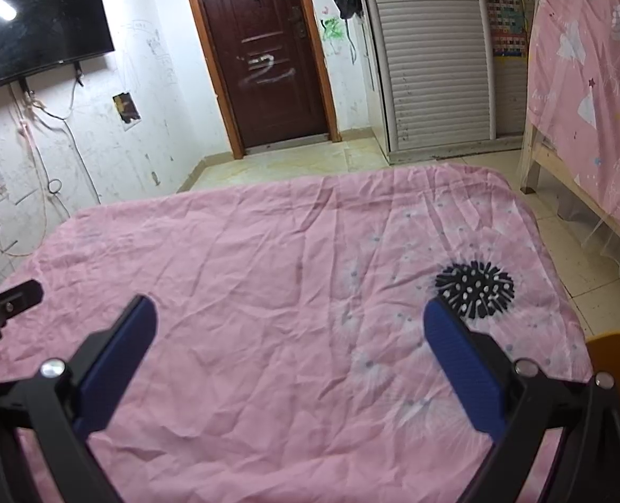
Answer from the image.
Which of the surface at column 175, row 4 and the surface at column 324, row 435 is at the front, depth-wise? That would be the surface at column 324, row 435.
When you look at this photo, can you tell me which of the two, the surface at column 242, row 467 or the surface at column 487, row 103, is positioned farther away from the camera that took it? It would be the surface at column 487, row 103.
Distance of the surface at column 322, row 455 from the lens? Its depth is about 0.13 metres.
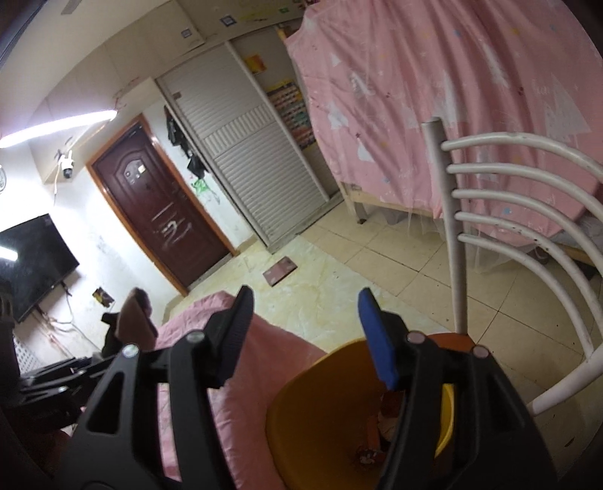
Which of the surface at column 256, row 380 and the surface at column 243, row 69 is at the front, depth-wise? That would be the surface at column 256, row 380.
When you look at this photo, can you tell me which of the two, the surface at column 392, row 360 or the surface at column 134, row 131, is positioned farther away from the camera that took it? It would be the surface at column 134, row 131.
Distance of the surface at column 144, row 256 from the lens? Its depth is about 2.23 metres.
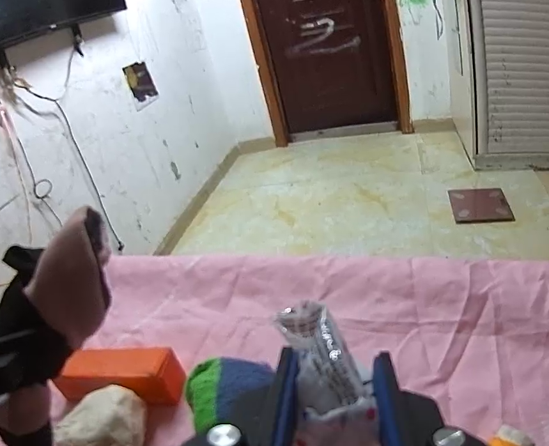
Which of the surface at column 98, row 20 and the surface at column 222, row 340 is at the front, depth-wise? That would be the surface at column 222, row 340.
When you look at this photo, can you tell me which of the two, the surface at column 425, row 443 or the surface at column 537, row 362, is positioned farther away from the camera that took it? It would be the surface at column 537, row 362.
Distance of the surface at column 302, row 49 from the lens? Its depth is about 2.33 metres.
